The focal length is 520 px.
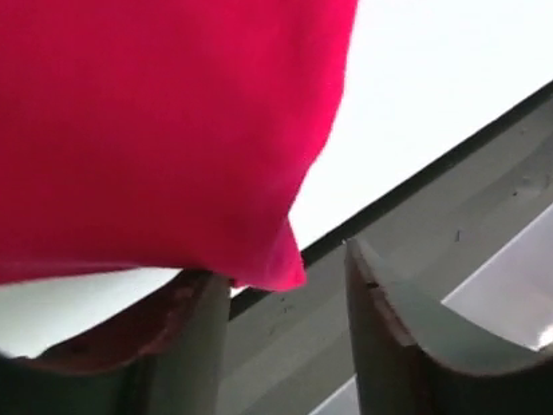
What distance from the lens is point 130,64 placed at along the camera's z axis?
108 millimetres

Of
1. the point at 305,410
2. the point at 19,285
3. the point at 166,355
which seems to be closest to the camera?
the point at 166,355

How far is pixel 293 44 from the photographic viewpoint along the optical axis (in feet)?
0.432

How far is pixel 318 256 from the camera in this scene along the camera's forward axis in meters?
0.216

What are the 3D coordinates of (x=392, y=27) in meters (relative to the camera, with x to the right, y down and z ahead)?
(0.038, -0.059, 0.168)

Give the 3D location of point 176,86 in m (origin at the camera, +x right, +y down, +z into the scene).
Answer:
(-0.023, -0.027, 0.117)

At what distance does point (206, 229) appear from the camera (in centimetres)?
14.1

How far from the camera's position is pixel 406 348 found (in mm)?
75

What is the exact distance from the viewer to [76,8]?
96mm

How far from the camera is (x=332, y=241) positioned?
0.712 ft

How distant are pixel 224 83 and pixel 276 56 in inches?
0.63

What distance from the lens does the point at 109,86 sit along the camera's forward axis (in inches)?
4.27

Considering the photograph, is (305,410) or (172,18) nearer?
(172,18)

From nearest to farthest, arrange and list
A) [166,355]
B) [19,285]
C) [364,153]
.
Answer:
[166,355] < [19,285] < [364,153]

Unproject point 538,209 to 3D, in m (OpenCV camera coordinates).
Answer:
(0.191, 0.001, 0.373)

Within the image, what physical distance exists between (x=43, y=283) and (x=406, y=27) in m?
0.136

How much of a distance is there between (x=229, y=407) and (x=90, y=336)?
0.537 feet

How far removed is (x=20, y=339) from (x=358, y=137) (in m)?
0.124

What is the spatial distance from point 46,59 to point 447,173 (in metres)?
0.198

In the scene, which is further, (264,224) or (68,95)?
(264,224)

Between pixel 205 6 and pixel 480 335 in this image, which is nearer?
pixel 480 335

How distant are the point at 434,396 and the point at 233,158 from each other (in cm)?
9.0

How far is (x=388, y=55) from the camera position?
17.5 centimetres
